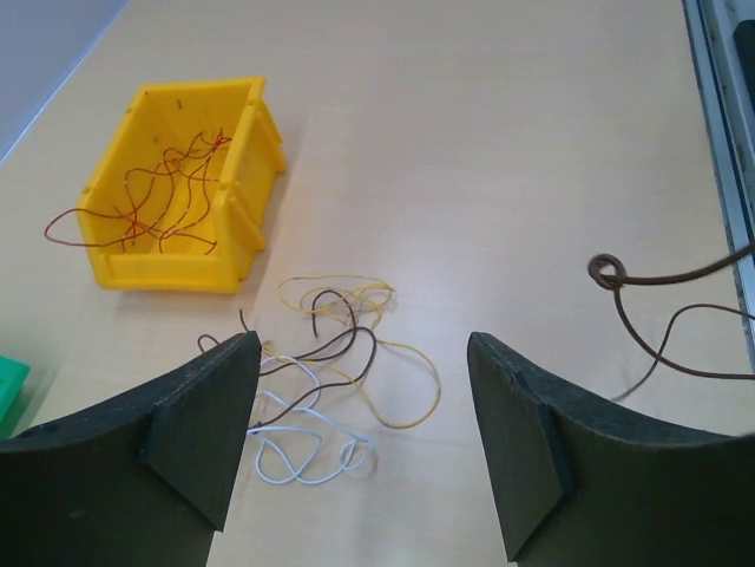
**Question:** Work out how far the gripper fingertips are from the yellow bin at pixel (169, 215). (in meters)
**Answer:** 0.341 metres

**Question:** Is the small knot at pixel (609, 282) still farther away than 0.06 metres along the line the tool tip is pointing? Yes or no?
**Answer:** yes

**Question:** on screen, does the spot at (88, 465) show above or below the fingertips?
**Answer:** below

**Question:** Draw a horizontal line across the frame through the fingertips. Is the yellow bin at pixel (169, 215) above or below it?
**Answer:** above

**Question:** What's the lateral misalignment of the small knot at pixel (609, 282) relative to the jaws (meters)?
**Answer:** 0.171 metres right

